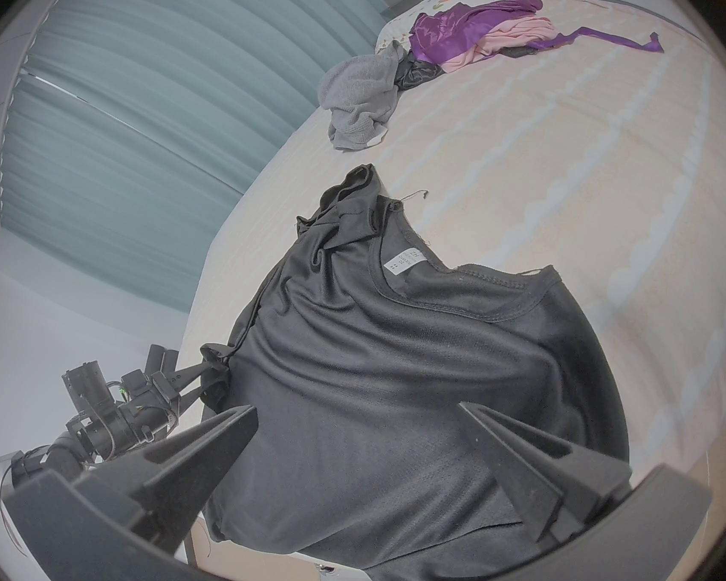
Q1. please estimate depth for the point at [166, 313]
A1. It's about 187.0 cm away.

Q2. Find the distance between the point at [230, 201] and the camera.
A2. 142.0 cm, roughly.

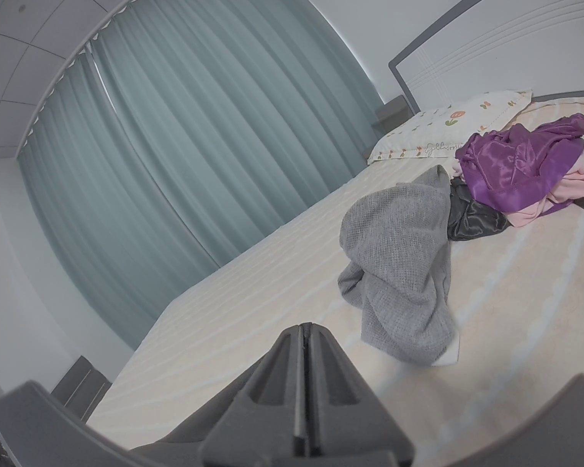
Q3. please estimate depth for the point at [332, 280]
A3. It's about 36.8 cm away.

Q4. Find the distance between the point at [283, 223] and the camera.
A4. 139.6 cm, roughly.

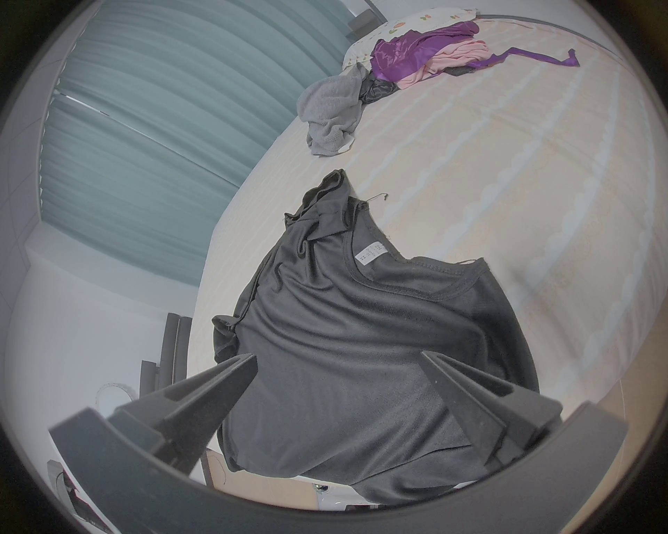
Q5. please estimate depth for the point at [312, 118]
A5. It's about 31.2 cm away.

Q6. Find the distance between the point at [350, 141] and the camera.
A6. 31.9 cm, roughly.

